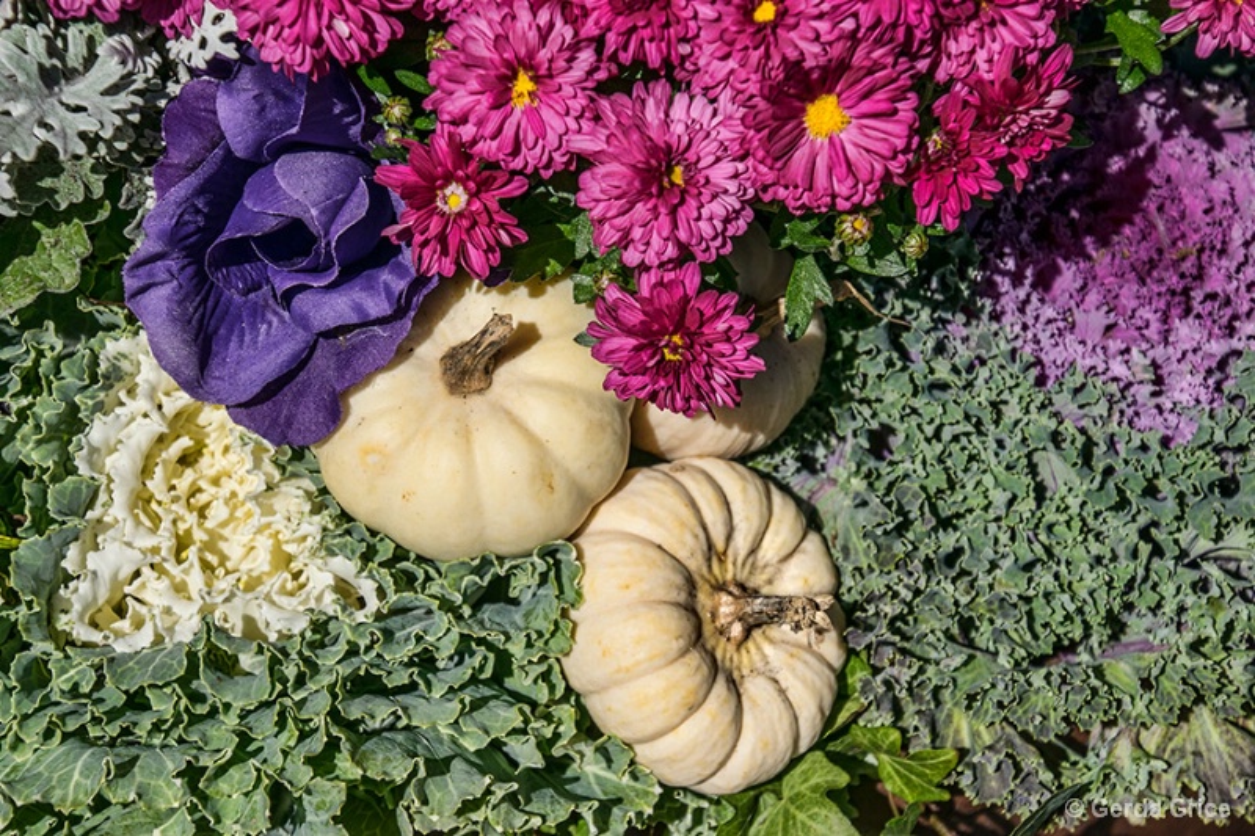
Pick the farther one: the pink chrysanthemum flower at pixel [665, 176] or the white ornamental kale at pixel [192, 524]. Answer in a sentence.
Of the pink chrysanthemum flower at pixel [665, 176] and the white ornamental kale at pixel [192, 524], the camera is farther from the white ornamental kale.

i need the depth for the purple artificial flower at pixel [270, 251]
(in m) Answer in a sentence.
Measured from the camera, the purple artificial flower at pixel [270, 251] is 0.479 meters away.

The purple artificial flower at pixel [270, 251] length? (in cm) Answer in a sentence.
The longest measurement of the purple artificial flower at pixel [270, 251] is around 10.6 centimeters.

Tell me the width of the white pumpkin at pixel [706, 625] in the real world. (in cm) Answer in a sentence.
Edge to edge, the white pumpkin at pixel [706, 625] spans 8.2 centimeters.

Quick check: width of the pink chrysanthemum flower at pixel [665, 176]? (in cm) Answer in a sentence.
For the pink chrysanthemum flower at pixel [665, 176], the width is 4.6 centimeters.

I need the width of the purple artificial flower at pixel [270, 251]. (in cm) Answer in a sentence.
The true width of the purple artificial flower at pixel [270, 251] is 7.5 centimeters.

